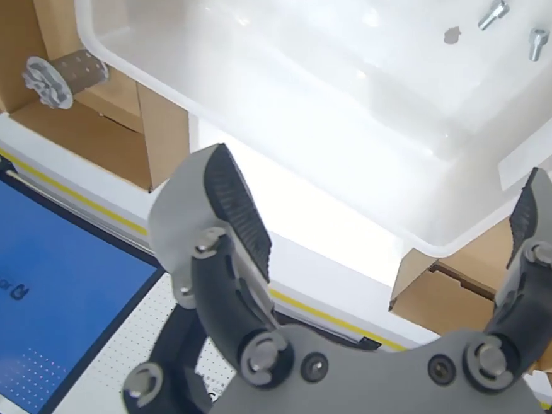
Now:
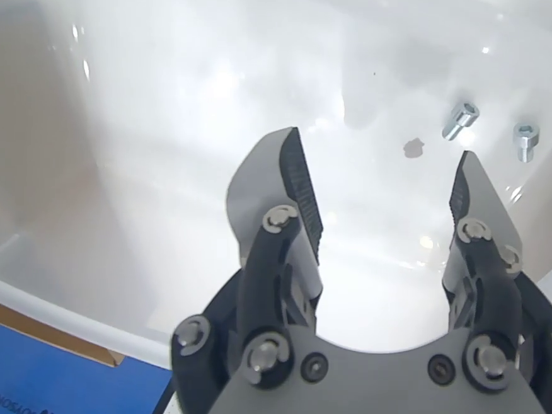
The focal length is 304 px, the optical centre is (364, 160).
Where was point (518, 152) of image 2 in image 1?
[530, 50]
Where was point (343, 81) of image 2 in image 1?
out of view
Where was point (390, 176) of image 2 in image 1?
[427, 58]
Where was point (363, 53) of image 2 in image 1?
out of view
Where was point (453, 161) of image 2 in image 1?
[480, 53]
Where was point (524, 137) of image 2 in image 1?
[538, 35]
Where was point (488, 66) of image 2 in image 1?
out of view
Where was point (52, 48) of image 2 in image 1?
out of view
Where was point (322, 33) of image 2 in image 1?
out of view
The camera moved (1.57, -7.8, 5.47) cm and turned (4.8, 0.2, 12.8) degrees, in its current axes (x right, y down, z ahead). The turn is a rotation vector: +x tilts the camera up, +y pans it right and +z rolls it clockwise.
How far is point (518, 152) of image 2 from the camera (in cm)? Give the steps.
Match in image 1: (530, 50)
Lens distortion: small
Without the rotation = (530, 50) rotated by (-4.8, -0.2, -12.8) degrees = (499, 46)
Shift in y = 46 - 152 = -106 px
Pixels from centre = 46 - 160 = -114 px
Depth = (focal length * move down - pixels from centre * move ahead) / shift = (304 * (-7.8) - (-114) * 5.47) / (-106) = (-2371.2 - (-623.58)) / (-106) = -1747.62 / (-106) = 16.5 cm
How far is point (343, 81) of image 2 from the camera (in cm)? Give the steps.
Match in image 1: out of view, so can't triangulate
Estimated depth ≈ 15.4 cm
